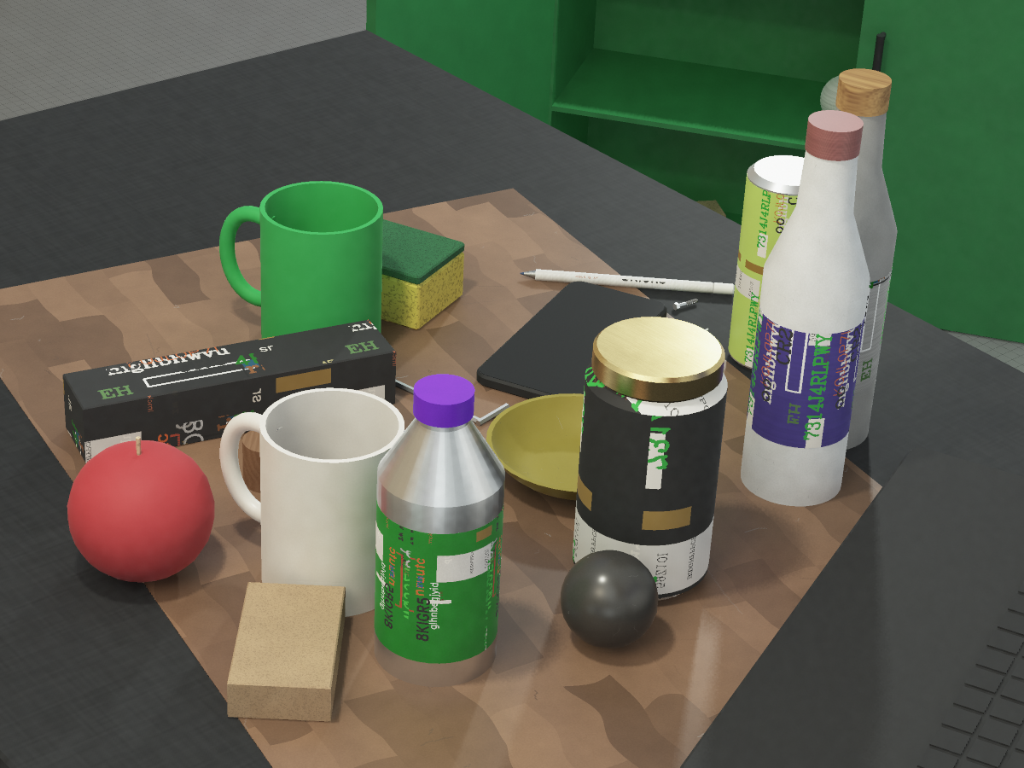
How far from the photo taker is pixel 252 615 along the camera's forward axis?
1174 mm

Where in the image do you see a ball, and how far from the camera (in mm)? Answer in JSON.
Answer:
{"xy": [609, 599], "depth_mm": 1169}

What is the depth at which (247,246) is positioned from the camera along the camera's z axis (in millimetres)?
1586

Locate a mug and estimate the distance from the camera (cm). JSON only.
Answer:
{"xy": [311, 262], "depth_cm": 139.2}

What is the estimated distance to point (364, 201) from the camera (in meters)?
1.440

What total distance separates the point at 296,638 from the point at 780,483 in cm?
32.1

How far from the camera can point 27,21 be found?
3.903 meters

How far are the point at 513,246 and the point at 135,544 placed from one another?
0.493 meters

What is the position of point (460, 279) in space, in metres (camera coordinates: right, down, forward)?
(-0.035, -0.070, 1.524)

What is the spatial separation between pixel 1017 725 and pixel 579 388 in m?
0.388

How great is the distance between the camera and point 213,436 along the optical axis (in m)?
1.362

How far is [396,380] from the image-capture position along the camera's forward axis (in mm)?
1427

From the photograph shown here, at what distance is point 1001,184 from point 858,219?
1710mm

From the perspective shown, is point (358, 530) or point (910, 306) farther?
point (910, 306)

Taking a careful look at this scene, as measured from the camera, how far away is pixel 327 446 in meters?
1.244

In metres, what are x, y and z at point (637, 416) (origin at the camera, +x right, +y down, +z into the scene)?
(0.065, 0.017, 1.175)

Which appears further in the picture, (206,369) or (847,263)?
(206,369)

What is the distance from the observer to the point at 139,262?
1558 millimetres

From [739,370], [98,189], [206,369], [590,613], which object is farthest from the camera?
[98,189]
